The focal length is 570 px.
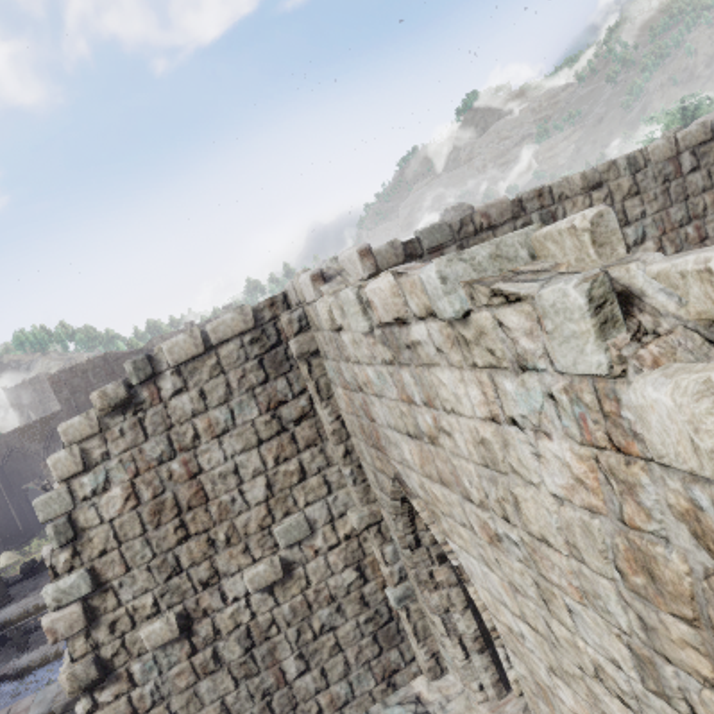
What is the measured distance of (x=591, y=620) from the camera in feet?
12.8

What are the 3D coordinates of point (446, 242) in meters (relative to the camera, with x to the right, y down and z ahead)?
(1.43, -1.86, 9.56)

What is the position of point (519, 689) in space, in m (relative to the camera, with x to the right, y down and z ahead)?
(1.78, 3.70, 6.39)

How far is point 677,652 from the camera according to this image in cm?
309

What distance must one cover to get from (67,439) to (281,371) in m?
3.30

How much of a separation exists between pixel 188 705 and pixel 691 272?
9.25 m

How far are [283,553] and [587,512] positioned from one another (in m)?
6.56

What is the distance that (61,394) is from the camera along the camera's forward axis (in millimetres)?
53986

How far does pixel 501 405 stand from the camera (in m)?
3.84

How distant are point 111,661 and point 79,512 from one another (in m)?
2.32

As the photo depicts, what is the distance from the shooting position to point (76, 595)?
26.4ft

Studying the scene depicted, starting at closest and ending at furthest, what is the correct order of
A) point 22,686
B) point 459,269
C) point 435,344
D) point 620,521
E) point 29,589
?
point 620,521
point 459,269
point 435,344
point 22,686
point 29,589

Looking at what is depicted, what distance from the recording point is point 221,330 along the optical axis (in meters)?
8.53

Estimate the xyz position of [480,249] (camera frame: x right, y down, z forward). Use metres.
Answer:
(0.77, -0.67, 3.72)

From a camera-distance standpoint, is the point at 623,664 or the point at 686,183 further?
the point at 686,183

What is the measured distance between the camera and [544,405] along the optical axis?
3.36m

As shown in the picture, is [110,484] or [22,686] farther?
[22,686]

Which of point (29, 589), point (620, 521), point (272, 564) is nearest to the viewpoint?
point (620, 521)

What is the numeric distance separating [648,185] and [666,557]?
31.5ft

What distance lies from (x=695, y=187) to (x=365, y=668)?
10.4m

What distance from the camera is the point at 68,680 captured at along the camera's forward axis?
7994mm

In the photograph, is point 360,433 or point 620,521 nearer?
point 620,521

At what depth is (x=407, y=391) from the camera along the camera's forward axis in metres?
5.52
